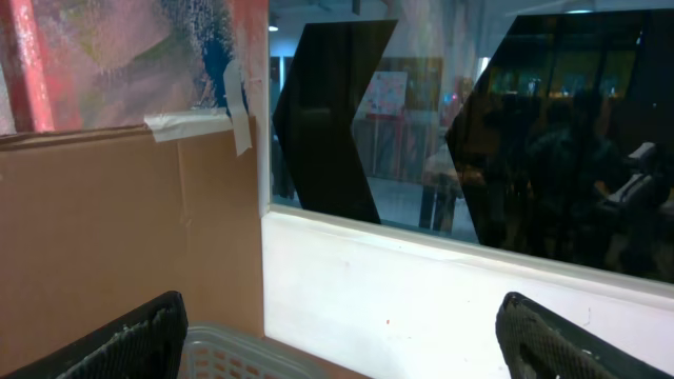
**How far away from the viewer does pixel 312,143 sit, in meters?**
0.817 meters

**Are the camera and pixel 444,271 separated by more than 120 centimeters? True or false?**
false

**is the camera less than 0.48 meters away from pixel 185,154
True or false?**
false

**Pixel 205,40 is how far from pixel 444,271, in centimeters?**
64.4 centimeters

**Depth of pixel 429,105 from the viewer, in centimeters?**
68.4 centimeters

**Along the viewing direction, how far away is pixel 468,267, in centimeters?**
67.2 centimeters

